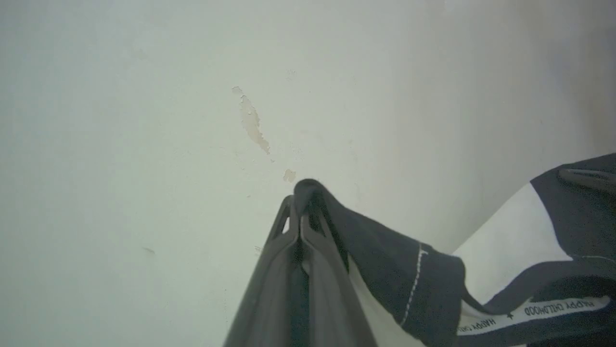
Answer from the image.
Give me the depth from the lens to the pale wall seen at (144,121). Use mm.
318 mm
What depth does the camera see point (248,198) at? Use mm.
358 mm
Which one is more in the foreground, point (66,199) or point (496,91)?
point (66,199)
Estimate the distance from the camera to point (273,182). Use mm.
372 mm
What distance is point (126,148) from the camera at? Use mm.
310 mm
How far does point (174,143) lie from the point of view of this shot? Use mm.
330 mm
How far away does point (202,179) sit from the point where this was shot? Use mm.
340 mm
